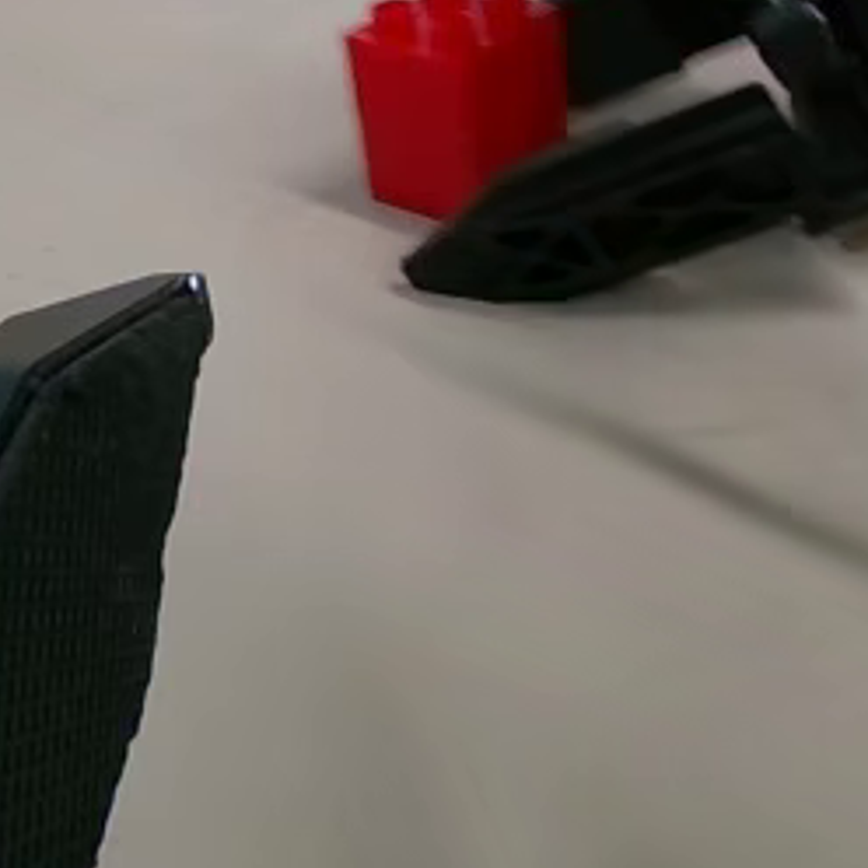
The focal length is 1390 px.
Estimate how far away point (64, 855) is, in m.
0.074
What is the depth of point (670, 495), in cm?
20.2
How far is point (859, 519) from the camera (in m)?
0.194
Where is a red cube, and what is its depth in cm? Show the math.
Location: (453, 96)
Opposite edges: (353, 108), (564, 78)
Size in the image = √((564 − 353)² + (108 − 78)²) = 213 px
Real size ≈ 4.1 cm
Distance from the camera = focal length × real size / size in the image = 1390 × 4.1 / 213 = 26.8 cm
